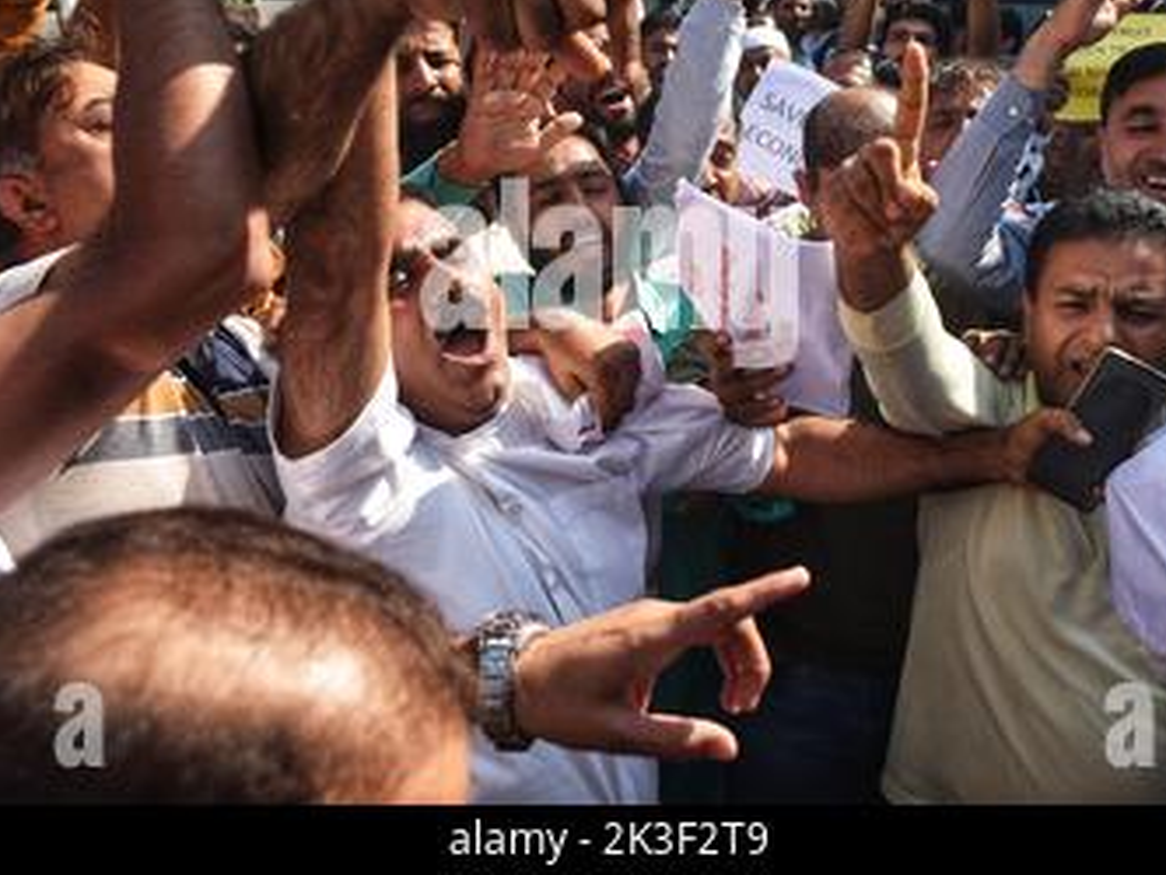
The black mobile phone at <1108, 425> is approximately 8 cm in width.
The longest side of the black mobile phone at <1108, 425> is approximately 16 cm.
The camera's distance to the beige shirt at <1024, 600> comes out to 214 cm.
